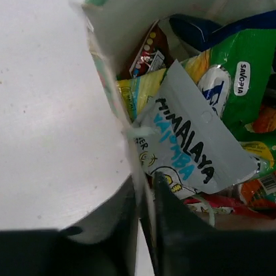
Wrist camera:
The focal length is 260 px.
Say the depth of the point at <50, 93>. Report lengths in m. About 0.358 meters
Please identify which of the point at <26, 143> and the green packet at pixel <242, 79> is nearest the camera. The green packet at pixel <242, 79>
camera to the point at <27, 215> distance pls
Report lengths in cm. About 37.1 centimeters
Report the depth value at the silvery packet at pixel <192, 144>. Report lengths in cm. About 17.7 centimeters
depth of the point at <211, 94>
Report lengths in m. About 0.167 meters
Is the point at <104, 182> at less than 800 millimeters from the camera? Yes
